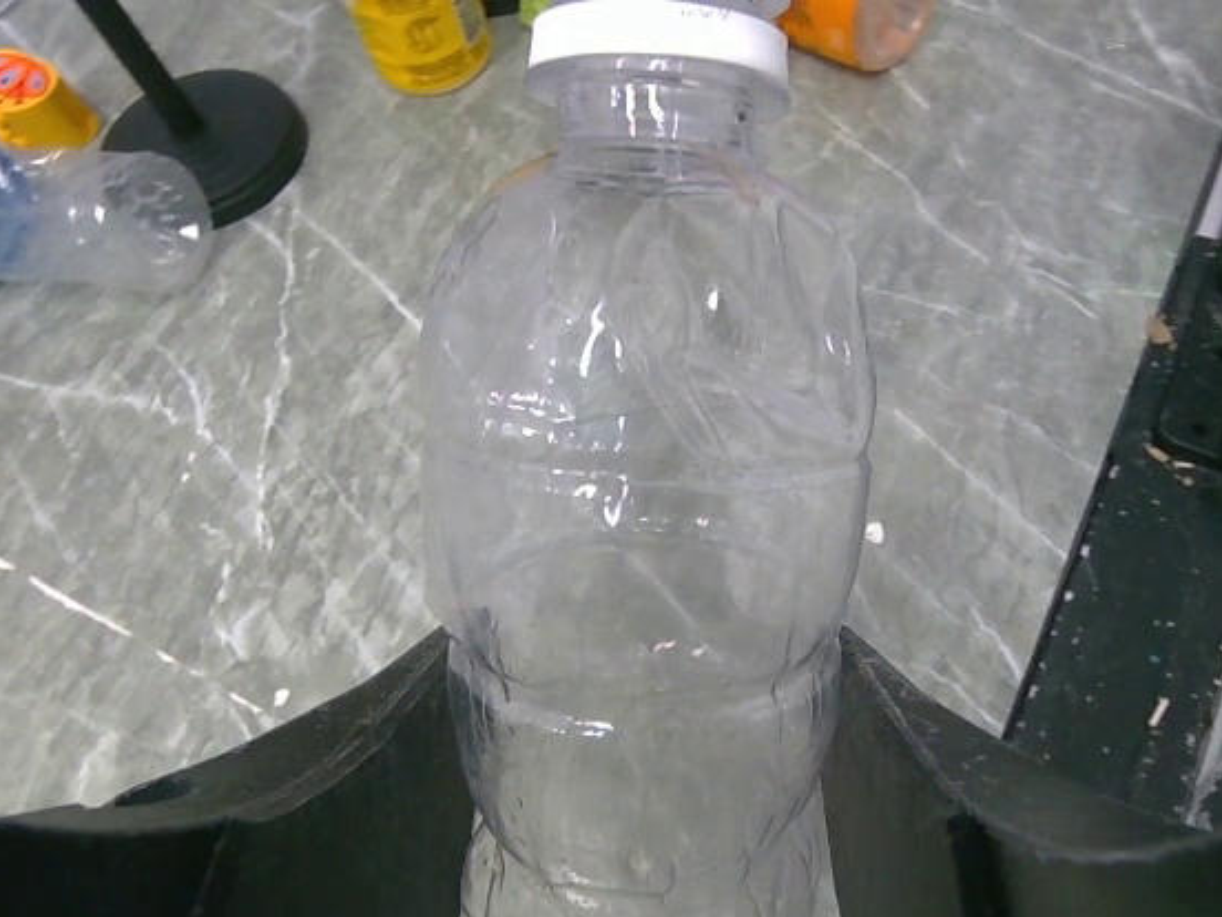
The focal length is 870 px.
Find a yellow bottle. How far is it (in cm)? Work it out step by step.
Position in the image: (430, 45)
Endpoints: (366, 47), (490, 47)
Span in pixels = 490 - 366 = 124 px
True span ≈ 6.5 cm
Distance = focal length · true span / span in pixels = 870 · 6.5 / 124 = 45.6 cm
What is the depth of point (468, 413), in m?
0.098
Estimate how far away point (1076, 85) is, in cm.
44.2
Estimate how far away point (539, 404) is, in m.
0.094
